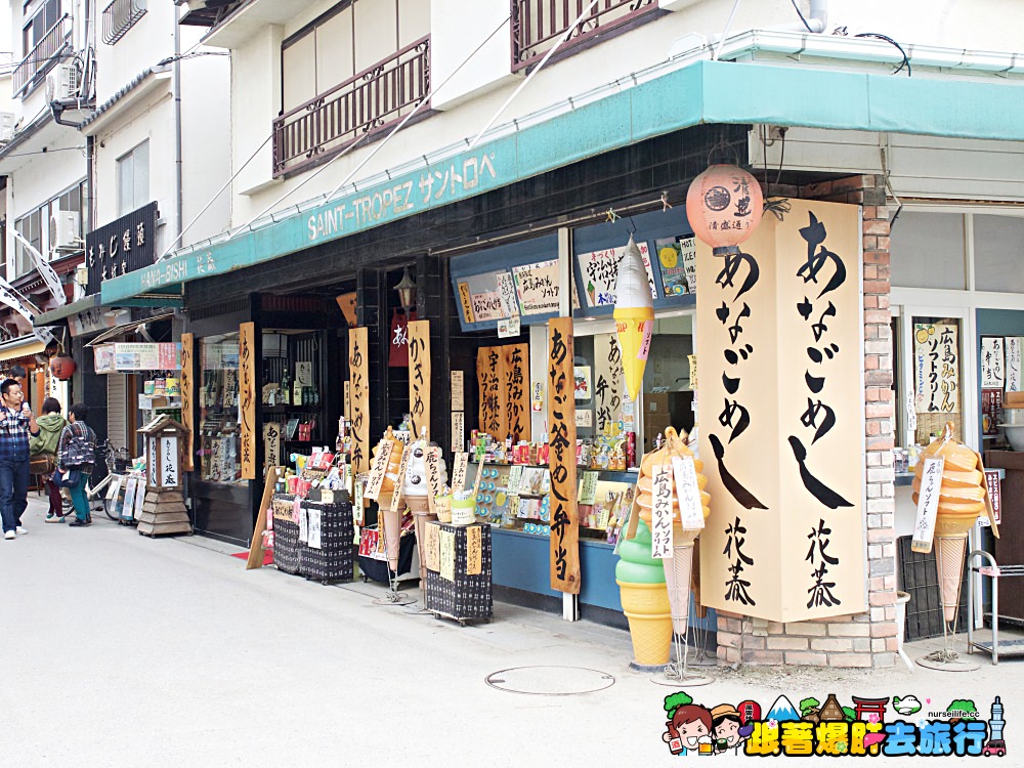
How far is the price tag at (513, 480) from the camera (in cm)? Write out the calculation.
Edge pixels: (516, 465), (511, 495)
Physical size ≈ 30.0 cm
Size in pixels = √((516 - 511)² + (495 - 465)²) = 30 px
Focal length ≈ 1050 px
Depth = focal length × physical size / size in pixels = 1050 × 30.0 / 30 = 1050.0 cm
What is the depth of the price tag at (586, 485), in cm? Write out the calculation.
Edge pixels: (591, 471), (585, 504)
Physical size ≈ 29.8 cm
Size in pixels = √((591 - 585)² + (504 - 471)²) = 34 px
Depth = focal length × physical size / size in pixels = 1050 × 29.8 / 34 = 920.3 cm
